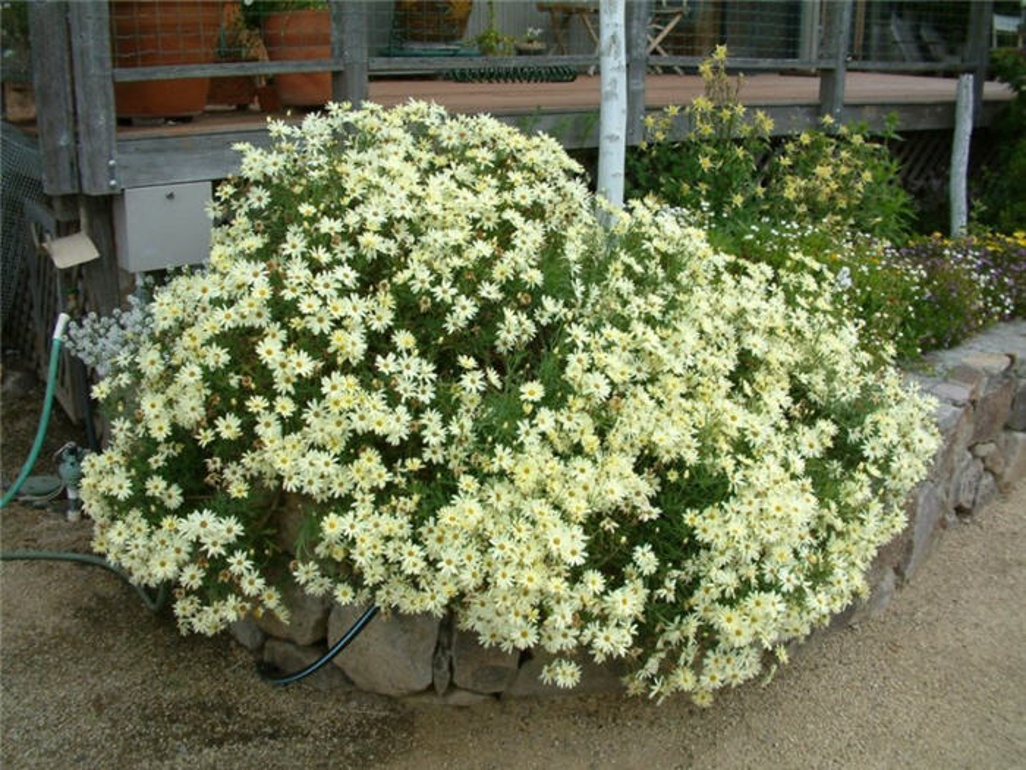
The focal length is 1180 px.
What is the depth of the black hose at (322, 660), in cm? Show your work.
Endpoints: (257, 670), (379, 611)
Real size ~ 40.8 cm
Apparent size = sqrt((379 - 257)**2 + (670 - 611)**2) = 136 px
Distance from the camera = focal length * real size / apparent size = 1180 * 40.8 / 136 = 354.0 cm
